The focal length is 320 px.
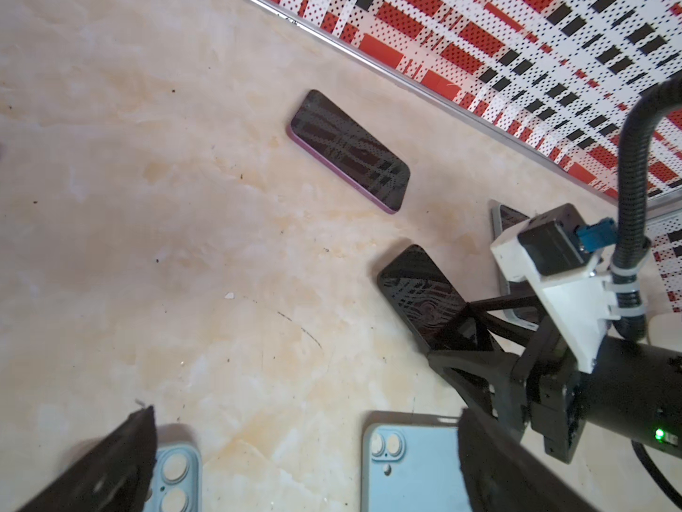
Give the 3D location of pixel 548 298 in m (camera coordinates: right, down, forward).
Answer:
(0.124, 0.024, 0.208)

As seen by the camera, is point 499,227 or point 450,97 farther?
point 450,97

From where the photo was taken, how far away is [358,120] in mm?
379

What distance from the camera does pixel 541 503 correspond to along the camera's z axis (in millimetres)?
70

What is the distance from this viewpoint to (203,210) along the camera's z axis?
0.25m

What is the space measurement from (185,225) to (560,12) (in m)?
0.52

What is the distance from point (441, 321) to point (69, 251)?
302mm

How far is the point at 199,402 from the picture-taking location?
21.1cm

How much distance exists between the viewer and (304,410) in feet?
0.81

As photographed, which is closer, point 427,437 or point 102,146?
point 102,146

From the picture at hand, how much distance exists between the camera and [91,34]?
0.801 feet

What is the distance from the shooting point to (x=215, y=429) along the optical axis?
0.693ft

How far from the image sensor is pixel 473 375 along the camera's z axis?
10.86 inches

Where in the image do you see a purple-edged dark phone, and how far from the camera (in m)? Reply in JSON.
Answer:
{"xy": [349, 151], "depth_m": 0.342}

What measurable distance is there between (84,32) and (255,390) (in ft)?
1.01

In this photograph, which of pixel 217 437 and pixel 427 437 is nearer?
pixel 217 437

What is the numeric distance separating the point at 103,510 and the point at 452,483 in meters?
0.30

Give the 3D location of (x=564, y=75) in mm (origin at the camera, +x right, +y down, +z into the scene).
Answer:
(331, -254, 509)
